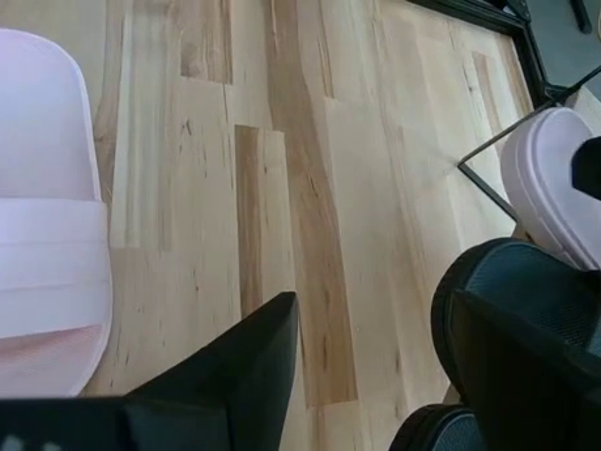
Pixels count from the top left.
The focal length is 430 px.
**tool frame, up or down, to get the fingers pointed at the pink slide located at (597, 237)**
For pointing at the pink slide located at (597, 237), the required vertical shift in the gripper's frame is down.

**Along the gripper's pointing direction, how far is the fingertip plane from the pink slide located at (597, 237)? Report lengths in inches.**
4.6 in in the pointing direction.

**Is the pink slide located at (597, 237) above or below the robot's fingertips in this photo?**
In the photo, the pink slide located at (597, 237) is above the robot's fingertips.

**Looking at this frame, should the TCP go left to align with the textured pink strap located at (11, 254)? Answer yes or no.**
Yes

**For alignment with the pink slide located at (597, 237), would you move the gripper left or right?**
Going by the photo, right.

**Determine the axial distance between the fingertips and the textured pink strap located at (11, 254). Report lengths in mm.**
Roughly 98 mm.

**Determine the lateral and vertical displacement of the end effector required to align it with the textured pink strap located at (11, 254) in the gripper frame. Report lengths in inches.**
Shift 6.9 in to the left and 1.1 in down.

